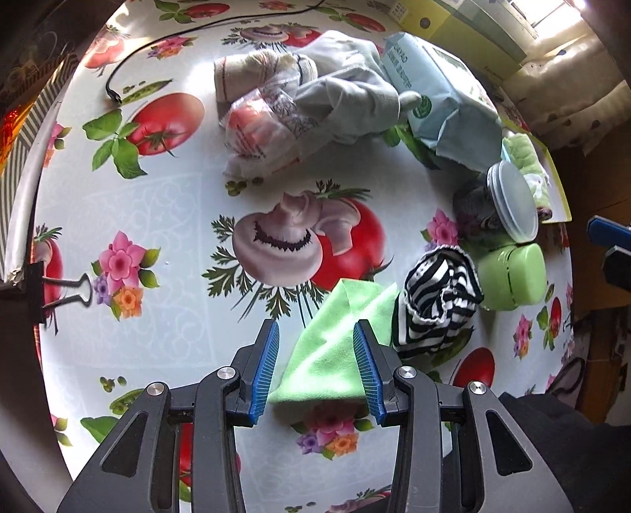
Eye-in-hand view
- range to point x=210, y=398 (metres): 0.064
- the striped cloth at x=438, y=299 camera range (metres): 0.134
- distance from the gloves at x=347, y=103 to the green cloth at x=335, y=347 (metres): 0.151
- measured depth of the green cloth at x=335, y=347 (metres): 0.136
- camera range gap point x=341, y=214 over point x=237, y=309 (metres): 0.024
